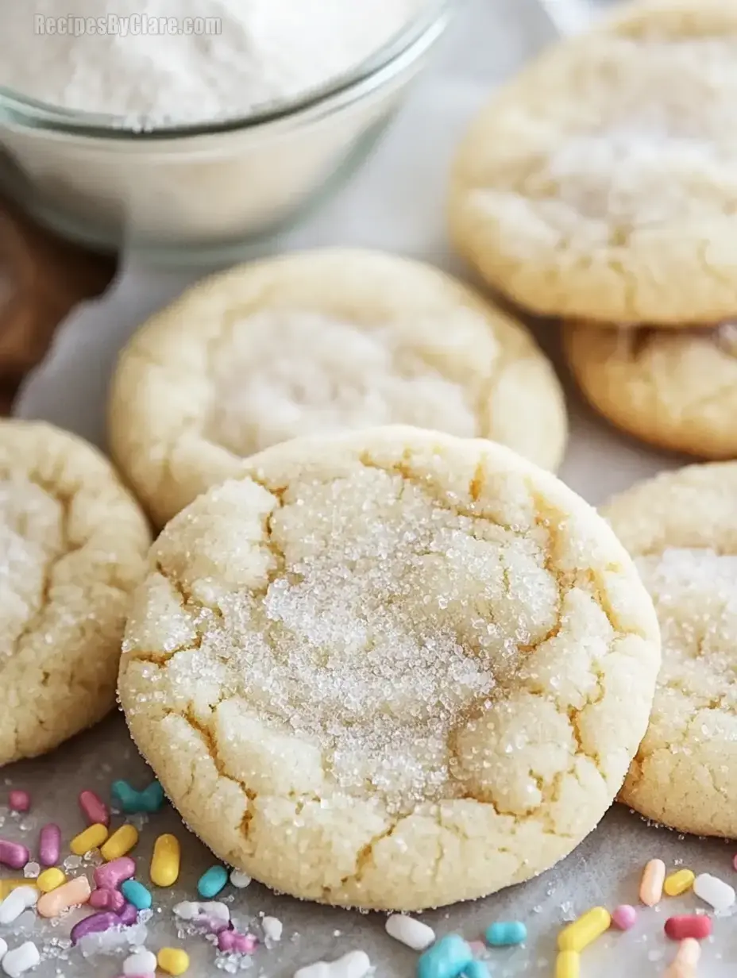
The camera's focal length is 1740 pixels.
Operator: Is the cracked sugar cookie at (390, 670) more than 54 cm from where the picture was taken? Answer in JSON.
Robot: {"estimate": false}
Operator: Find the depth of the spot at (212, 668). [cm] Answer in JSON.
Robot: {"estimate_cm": 25}
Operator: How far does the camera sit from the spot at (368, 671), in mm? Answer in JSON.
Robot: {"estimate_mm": 244}
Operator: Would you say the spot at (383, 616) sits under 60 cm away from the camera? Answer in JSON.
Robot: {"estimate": true}
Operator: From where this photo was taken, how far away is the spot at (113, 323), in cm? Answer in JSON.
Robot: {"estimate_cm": 31}
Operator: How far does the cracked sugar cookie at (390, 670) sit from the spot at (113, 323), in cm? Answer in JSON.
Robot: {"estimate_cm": 10}
